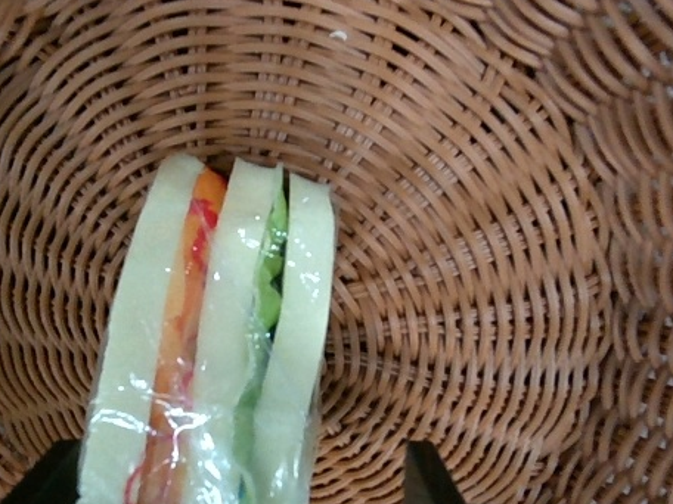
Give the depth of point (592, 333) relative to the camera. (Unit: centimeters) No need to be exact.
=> 17 cm.
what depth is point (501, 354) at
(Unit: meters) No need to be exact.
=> 0.17 m.
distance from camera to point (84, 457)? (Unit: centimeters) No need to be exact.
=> 12 cm.
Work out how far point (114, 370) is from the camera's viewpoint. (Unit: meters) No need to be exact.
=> 0.12 m.
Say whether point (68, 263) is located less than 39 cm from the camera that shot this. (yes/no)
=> Yes.
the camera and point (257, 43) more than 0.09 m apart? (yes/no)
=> Yes.
